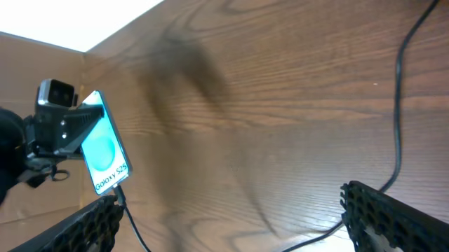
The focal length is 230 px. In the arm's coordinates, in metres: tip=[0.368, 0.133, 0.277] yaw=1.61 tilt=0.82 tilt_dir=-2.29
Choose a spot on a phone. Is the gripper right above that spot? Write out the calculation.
Phone: pixel (106, 159)
Spot straight below the gripper: (349, 165)
Offset right in the picture ≈ -0.260 m
Offset up in the picture ≈ 0.007 m
Picture right, in the arm's axes = (cos(yaw), sin(yaw)) = (cos(1.61), sin(1.61)) = (-0.039, 0.999)
Picture up, in the arm's axes = (-sin(yaw), cos(yaw)) = (-0.999, -0.039)
Move = offset right · picture right + offset up · picture up = -0.260 · (-0.039, 0.999) + 0.007 · (-0.999, -0.039) = (0.003, -0.260) m
Target = tip + move = (0.368, 0.133) + (0.003, -0.260) = (0.371, -0.127) m
Distance to move = √(0.003² + (-0.260)²) = 0.260 m
Lined up (within 0.02 m)? 0.260 ≥ 0.02, so no
